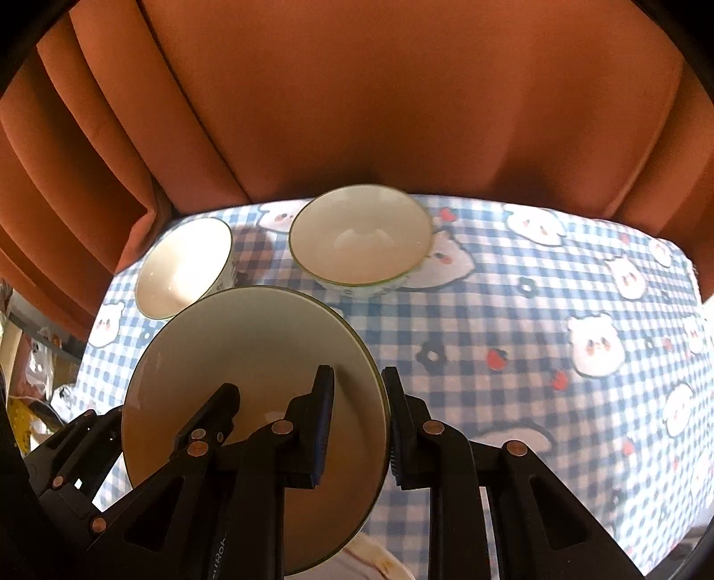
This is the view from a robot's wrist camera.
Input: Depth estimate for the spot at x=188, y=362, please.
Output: 11.4 cm
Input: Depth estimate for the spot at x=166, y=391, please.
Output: 10.7 cm
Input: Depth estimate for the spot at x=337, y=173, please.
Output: 32.1 cm
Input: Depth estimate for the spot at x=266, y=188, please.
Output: 34.4 cm
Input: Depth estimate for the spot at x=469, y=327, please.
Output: 24.7 cm
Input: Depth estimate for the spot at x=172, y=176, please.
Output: 28.1 cm
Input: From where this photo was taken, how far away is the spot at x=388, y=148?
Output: 28.1 cm
